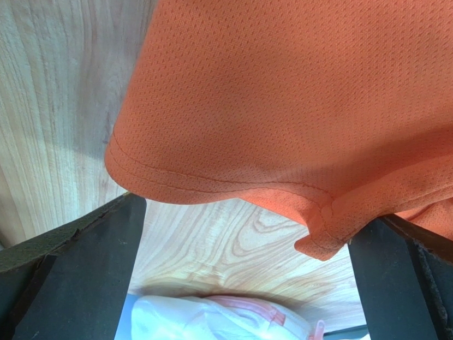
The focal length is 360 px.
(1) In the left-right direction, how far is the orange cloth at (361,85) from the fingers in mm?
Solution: right by 33
